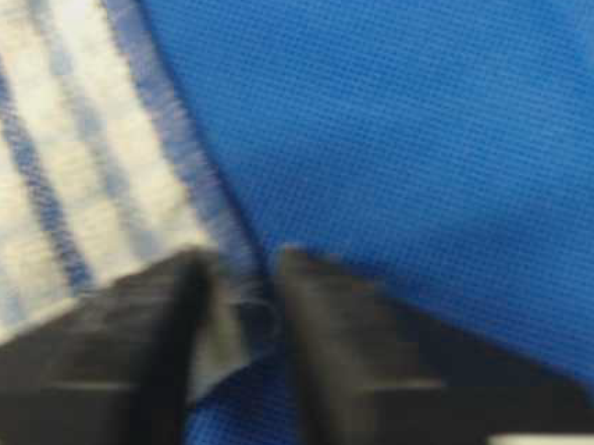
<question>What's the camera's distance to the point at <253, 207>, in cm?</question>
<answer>16.6 cm.</answer>
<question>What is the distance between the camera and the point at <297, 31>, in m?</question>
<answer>0.166 m.</answer>
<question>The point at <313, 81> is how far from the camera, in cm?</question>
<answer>16.5 cm.</answer>
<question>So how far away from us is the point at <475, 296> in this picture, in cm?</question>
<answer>16.1 cm.</answer>
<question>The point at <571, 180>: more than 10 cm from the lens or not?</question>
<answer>Yes.</answer>
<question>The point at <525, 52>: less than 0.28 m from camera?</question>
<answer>Yes.</answer>
